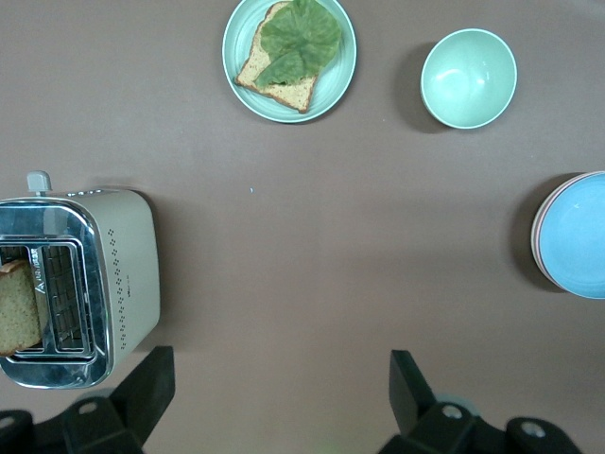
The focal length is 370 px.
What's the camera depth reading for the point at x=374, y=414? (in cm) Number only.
66.2
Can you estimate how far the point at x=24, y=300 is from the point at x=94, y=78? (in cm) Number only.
34.6
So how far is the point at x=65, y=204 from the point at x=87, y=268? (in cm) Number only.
8.0
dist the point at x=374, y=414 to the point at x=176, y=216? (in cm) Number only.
49.7
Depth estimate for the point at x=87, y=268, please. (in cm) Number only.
44.2
